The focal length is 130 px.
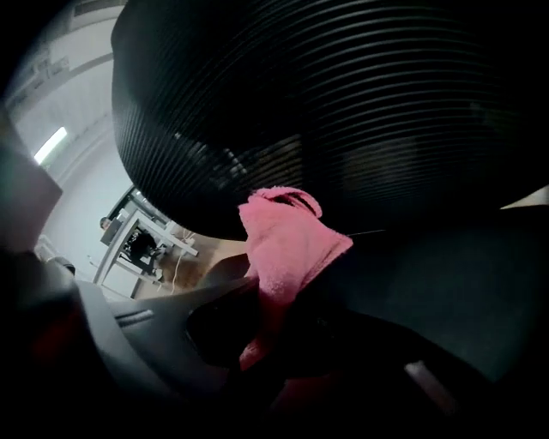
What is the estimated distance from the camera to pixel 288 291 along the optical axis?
0.08 meters

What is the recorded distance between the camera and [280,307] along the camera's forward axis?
0.08 meters

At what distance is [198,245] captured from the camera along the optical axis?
131.3 cm

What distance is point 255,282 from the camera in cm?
8.3

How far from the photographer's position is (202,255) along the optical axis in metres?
1.18

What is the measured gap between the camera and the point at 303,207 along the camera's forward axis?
106 mm

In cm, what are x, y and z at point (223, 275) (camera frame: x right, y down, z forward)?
(-6.1, 6.8, 13.9)

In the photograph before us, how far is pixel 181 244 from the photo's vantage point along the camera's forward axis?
1.07 metres

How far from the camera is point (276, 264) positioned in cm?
8.8

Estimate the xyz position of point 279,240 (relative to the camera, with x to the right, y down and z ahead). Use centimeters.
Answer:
(0.3, 1.7, 9.5)

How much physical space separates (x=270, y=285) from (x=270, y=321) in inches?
1.23

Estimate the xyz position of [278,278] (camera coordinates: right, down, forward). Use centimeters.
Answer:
(0.2, 4.1, 8.4)

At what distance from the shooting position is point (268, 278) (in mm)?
85
